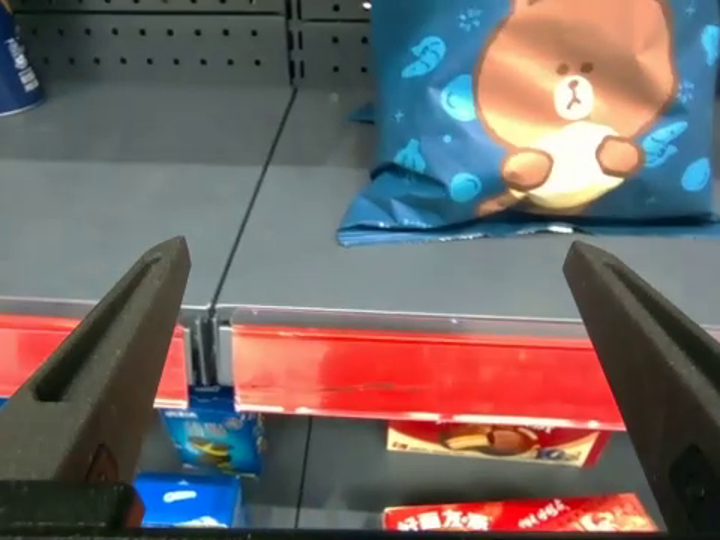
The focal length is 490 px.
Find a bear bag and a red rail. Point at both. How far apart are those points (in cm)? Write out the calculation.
Bear bag: at (558, 120), depth ≈ 22.7 cm
Red rail: at (468, 368), depth ≈ 21.3 cm
Difference in the image plane ≈ 12.2 cm
Depth difference = 22.7 − 21.3 = 1.4 cm
Total distance = √(difference in the image plane² + depth difference²) = √(12.2² + 1.4²) = 12.3 cm
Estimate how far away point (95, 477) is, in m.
0.074
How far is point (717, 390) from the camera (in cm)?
8.0
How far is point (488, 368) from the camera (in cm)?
21.2
